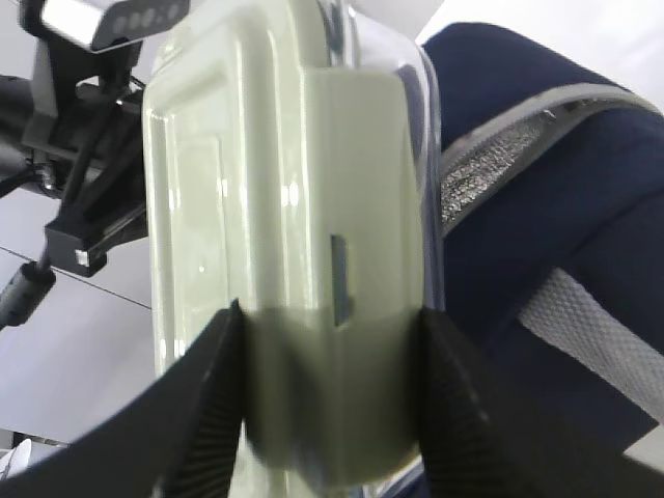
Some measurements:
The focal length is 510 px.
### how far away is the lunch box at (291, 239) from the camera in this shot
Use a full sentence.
Seen from the camera, the lunch box at (291, 239) lies at a depth of 10.1 centimeters.

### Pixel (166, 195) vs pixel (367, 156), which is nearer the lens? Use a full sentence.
In the depth comparison of pixel (166, 195) and pixel (367, 156), the closer one is pixel (367, 156).

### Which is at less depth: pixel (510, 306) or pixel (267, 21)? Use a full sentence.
Of pixel (510, 306) and pixel (267, 21), the lower depth value goes to pixel (267, 21).

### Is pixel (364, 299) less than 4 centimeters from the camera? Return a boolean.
False

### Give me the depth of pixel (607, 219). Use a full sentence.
From the look of it, pixel (607, 219) is 16.2 centimeters from the camera.

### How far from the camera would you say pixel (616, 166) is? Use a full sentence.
In camera coordinates, pixel (616, 166) has a depth of 16.7 centimeters.

